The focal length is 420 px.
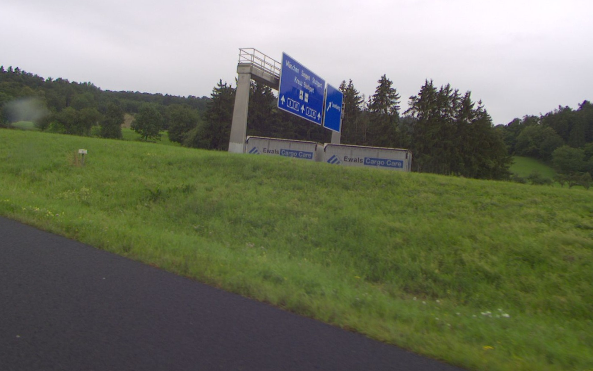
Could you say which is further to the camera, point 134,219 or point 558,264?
point 134,219

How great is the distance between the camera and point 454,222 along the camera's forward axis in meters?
9.77

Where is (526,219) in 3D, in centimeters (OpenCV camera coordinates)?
(551, 79, 1035)

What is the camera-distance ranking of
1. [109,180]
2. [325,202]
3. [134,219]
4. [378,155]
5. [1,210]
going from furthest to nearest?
[378,155], [109,180], [325,202], [134,219], [1,210]

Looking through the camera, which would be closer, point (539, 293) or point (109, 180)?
point (539, 293)

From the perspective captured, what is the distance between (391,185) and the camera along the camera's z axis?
13.3 m

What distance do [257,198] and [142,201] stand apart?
3126 millimetres

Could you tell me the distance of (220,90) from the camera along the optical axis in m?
74.4

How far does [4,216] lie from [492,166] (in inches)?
3160

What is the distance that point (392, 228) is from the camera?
938 cm

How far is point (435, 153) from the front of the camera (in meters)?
77.1

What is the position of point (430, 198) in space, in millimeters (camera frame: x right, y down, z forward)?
(3789, 356, 12132)

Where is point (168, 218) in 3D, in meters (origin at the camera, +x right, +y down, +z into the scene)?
(-3.11, 0.77, 10.17)

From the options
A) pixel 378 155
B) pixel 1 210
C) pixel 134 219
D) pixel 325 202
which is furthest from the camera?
pixel 378 155

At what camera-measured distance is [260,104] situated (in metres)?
78.2

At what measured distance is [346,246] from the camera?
8.72 meters

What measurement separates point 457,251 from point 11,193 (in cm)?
1108

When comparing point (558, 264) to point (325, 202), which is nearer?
point (558, 264)

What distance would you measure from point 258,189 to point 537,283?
7.62 m

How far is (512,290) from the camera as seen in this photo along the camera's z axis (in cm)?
695

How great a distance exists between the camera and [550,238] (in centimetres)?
814

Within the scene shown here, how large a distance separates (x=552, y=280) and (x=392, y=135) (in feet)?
244

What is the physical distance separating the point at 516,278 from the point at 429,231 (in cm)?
210
